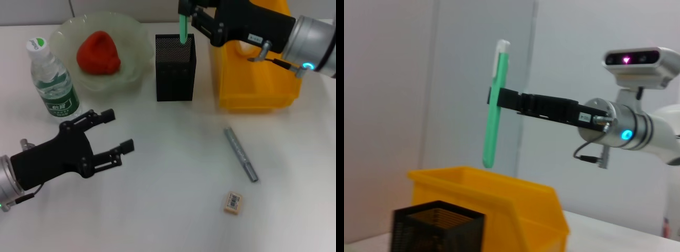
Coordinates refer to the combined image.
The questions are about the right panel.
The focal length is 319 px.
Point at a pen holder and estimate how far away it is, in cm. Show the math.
Location: (438, 231)
Endpoints: (392, 226), (483, 226)
Size in pixels = 483 − 392 = 91 px
Physical size ≈ 9.4 cm
Distance from the camera = focal length × physical size ÷ size in pixels = 319 × 9.4 ÷ 91 = 33.0 cm
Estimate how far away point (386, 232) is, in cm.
54.8
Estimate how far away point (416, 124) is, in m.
0.576
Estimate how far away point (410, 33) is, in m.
0.541
